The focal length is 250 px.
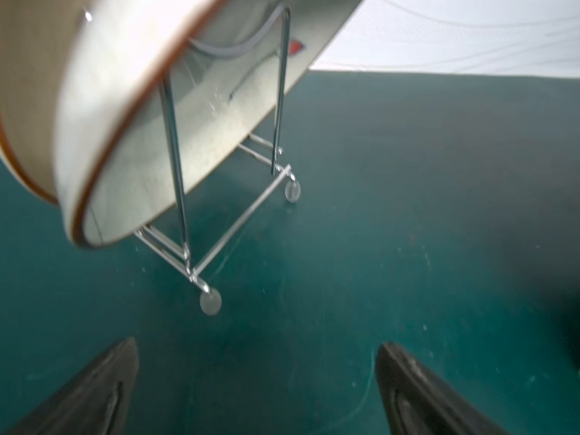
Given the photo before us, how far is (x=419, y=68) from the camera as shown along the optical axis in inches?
17.15

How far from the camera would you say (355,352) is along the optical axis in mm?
159

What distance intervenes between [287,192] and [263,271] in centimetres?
7.1

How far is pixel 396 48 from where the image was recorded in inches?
15.89

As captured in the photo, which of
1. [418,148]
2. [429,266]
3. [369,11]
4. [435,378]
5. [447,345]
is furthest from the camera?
[369,11]

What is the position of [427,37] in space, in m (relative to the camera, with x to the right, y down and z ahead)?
(0.201, -0.252, 0.404)

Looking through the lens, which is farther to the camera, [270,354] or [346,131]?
[346,131]

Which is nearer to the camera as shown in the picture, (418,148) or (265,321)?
(265,321)

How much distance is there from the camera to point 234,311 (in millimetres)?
159

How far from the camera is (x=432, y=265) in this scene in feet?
0.68

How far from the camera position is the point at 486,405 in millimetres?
157

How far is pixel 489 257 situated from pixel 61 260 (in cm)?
31.8

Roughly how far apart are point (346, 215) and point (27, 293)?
0.23 m

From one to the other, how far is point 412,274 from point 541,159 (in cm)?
24.7

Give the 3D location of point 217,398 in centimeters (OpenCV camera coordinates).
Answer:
(-3.9, 8.9, 13.2)

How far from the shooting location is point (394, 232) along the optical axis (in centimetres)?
22.1

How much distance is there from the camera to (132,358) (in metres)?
0.09
